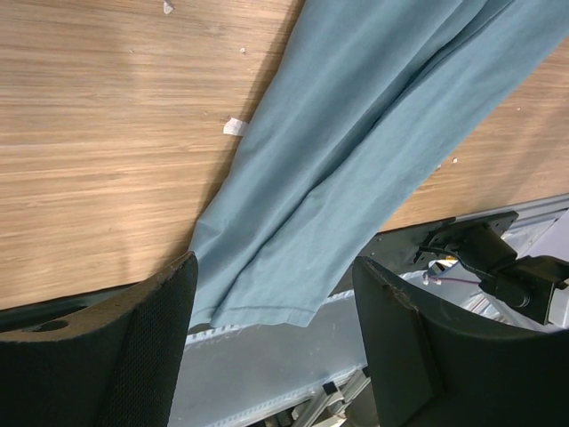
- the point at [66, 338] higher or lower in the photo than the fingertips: lower
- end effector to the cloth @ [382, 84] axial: 14.0 cm
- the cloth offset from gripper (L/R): right: 7.2 cm
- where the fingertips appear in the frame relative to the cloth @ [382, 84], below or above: below
